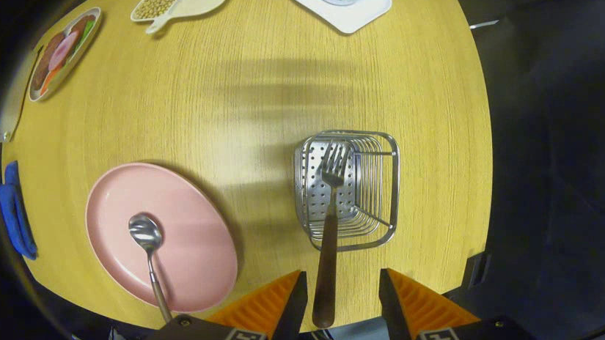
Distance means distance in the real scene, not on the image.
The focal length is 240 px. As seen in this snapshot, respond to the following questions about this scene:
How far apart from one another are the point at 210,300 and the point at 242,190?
16.3cm

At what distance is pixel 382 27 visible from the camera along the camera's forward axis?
0.928ft

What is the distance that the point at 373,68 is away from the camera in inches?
11.09

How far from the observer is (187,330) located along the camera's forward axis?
0.062m

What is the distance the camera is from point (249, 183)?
0.262 metres

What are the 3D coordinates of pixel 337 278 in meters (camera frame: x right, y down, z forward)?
(0.041, 0.164, 0.285)

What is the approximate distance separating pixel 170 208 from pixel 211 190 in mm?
55

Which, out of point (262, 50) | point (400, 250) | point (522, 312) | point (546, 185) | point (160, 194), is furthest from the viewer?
point (522, 312)

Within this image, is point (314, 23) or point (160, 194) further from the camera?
point (314, 23)

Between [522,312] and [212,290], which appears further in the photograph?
[522,312]

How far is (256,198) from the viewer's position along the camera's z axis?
0.264 m

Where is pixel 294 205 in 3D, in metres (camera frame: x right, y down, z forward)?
(-0.010, 0.046, 0.271)

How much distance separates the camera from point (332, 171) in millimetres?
266

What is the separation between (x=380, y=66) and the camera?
0.283 m

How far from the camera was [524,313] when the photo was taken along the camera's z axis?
0.470 meters

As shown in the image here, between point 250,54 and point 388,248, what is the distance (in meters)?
0.336

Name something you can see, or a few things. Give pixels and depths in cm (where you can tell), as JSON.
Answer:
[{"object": "wooden table", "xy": [268, 91], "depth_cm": 26.2}, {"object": "metal spoon", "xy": [149, 241], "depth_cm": 22.0}, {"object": "wire cutlery holder", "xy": [383, 190]}, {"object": "white coaster", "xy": [349, 10], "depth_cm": 26.8}, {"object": "pink plate", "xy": [195, 252], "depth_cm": 24.4}, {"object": "fork", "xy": [327, 252]}]

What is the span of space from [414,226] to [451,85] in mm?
261
